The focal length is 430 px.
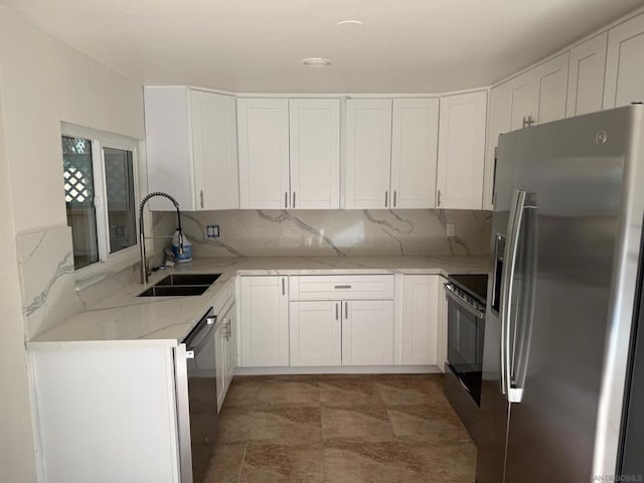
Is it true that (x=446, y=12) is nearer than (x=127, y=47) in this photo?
Yes

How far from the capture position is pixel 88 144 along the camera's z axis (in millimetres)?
2418

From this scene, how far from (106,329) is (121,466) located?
0.58 m

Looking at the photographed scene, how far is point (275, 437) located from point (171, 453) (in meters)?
0.88

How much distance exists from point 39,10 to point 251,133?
5.84ft

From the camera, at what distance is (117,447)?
1825 mm

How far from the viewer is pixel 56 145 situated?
6.47 ft

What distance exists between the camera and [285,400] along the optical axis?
3.02 m

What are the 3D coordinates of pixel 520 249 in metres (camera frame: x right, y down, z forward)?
(0.71, 0.03, 1.54)

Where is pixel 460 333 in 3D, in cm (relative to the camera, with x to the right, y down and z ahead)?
(91, 60, 283)

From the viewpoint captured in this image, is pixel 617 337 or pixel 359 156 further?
pixel 359 156

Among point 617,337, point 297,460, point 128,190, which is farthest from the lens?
point 128,190

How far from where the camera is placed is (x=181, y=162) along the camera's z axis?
3129mm

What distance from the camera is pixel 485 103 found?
3104mm

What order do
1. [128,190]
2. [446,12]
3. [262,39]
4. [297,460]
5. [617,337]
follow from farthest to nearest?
1. [128,190]
2. [297,460]
3. [262,39]
4. [446,12]
5. [617,337]

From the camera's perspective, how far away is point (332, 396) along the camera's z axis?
307 centimetres

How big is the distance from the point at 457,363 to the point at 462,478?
2.59 ft

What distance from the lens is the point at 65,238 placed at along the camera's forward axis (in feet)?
6.62

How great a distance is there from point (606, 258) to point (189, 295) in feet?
7.53

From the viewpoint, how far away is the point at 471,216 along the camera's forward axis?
381cm

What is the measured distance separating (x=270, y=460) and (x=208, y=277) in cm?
133

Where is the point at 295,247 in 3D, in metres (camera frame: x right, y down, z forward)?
(-0.24, 0.05, 3.83)

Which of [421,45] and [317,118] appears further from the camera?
[317,118]
